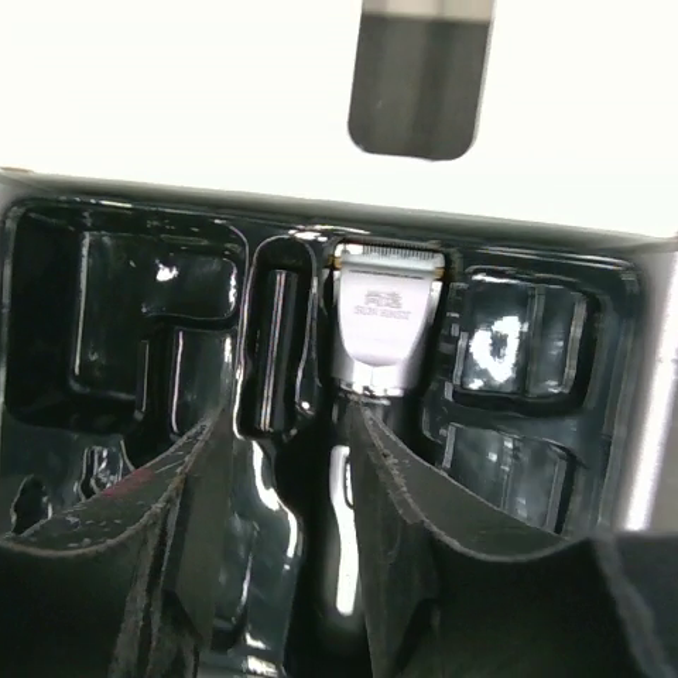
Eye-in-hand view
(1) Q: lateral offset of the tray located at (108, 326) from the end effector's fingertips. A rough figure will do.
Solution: left by 9 cm
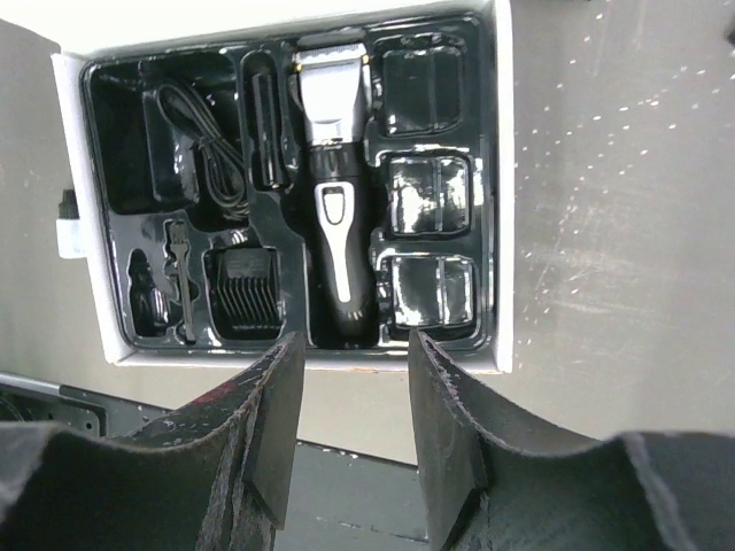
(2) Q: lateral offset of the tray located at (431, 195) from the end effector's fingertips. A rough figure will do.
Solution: right by 4 cm
